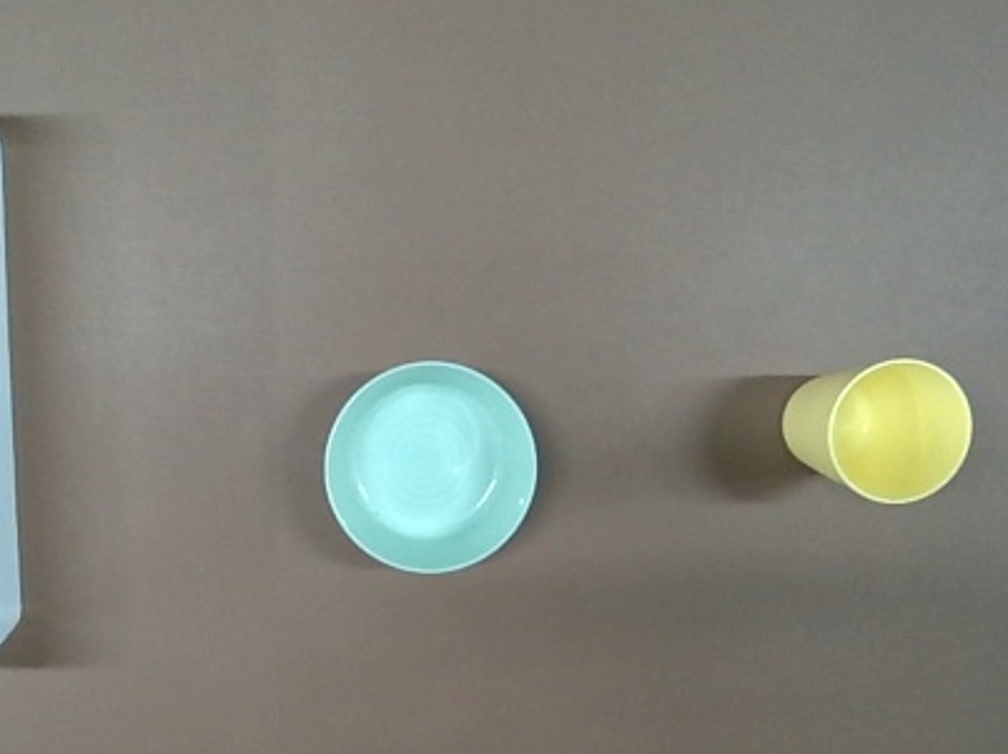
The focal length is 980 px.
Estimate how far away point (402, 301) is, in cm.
58.1
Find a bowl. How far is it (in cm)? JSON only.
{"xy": [432, 464], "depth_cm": 59.2}
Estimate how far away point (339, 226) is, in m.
0.575
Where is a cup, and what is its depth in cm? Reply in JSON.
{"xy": [893, 429], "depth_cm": 54.7}
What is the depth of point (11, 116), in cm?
56.6
